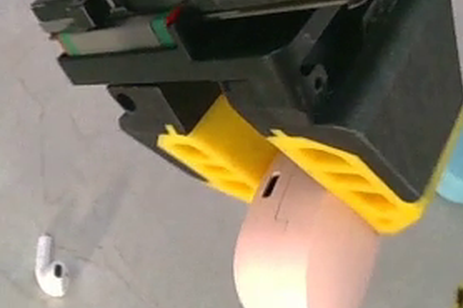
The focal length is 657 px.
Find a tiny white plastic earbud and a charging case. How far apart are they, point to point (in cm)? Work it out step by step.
Tiny white plastic earbud: pixel (47, 266), depth ≈ 29.6 cm
Charging case: pixel (302, 266), depth ≈ 15.4 cm
Difference across the image ≈ 9.9 cm
Depth difference = 29.6 - 15.4 = 14.2 cm
Distance = √(difference across the image² + depth difference²) = √(9.9² + 14.2²) = 17.3 cm
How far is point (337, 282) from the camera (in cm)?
16.1
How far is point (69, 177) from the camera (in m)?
0.342
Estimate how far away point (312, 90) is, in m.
0.129
